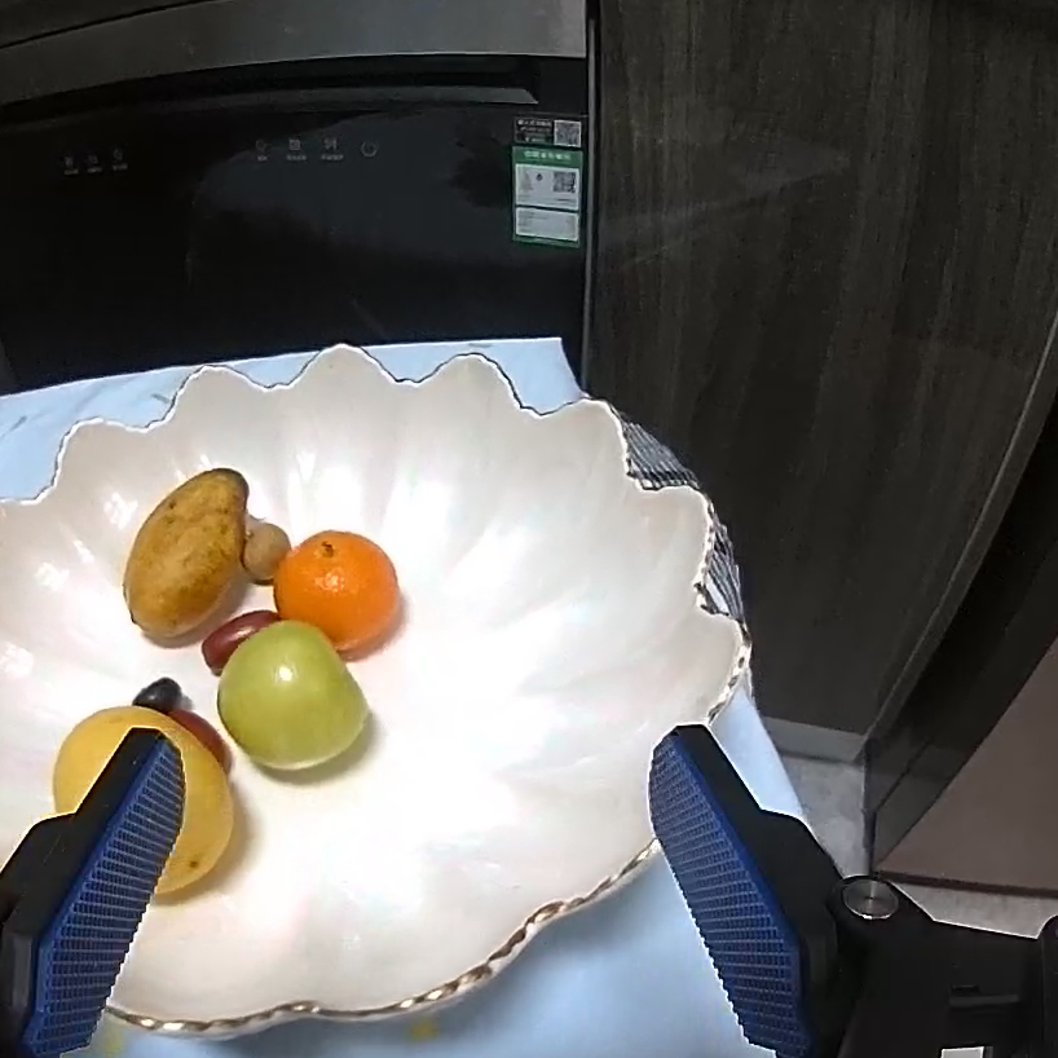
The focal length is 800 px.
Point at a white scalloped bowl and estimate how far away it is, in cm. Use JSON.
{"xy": [558, 635], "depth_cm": 29.0}
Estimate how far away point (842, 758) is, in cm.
71.7
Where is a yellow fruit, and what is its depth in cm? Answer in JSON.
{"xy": [206, 816], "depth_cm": 21.1}
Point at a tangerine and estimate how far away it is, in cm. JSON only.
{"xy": [335, 582], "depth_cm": 28.5}
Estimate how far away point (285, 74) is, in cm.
46.4
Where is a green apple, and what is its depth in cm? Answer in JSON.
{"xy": [291, 705], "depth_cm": 24.2}
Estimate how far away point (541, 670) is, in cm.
28.3
